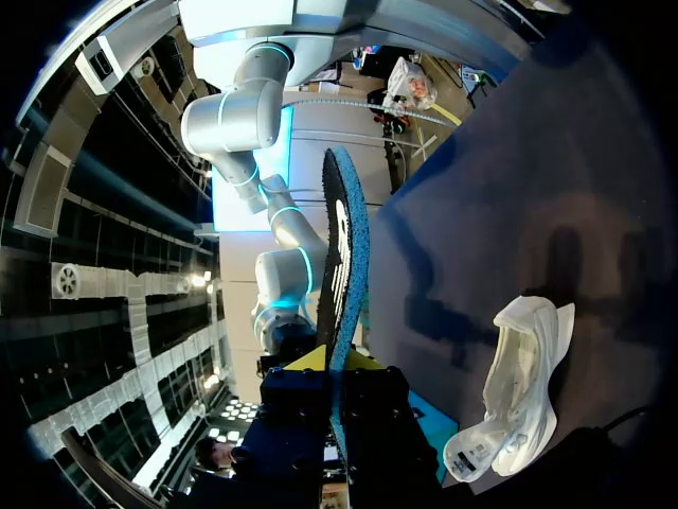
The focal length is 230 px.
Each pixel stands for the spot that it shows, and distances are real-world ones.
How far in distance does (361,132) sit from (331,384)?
9.193 feet

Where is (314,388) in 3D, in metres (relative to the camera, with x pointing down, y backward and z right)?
(0.046, -0.071, -0.008)

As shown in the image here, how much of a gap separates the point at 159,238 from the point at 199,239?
6.034ft

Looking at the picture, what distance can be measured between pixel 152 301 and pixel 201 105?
19.727 feet

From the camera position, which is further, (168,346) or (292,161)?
(168,346)

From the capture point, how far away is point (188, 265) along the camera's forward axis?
580.2cm

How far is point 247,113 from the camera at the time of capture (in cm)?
29.1

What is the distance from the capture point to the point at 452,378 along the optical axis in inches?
15.64

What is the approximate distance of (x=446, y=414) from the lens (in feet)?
1.269

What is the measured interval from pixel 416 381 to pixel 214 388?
8.565 metres

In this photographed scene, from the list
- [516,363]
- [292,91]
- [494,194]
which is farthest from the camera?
[292,91]

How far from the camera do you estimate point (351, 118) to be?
2.344 meters

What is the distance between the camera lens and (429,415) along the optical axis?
40.0cm

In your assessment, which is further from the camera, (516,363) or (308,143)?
(308,143)

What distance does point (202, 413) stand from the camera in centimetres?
532.9

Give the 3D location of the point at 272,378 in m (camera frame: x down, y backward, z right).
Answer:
(0.046, -0.077, -0.025)

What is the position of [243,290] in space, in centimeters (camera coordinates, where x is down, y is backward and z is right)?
(30.2, -208.2, -93.4)

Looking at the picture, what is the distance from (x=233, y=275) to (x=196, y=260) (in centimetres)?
542.1

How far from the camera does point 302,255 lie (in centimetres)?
44.5

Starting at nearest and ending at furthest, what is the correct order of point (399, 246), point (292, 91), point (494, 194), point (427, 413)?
point (494, 194)
point (427, 413)
point (399, 246)
point (292, 91)

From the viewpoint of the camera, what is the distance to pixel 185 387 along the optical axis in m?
4.933

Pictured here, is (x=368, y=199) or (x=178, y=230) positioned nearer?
(x=368, y=199)

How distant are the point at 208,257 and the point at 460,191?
25.174 feet
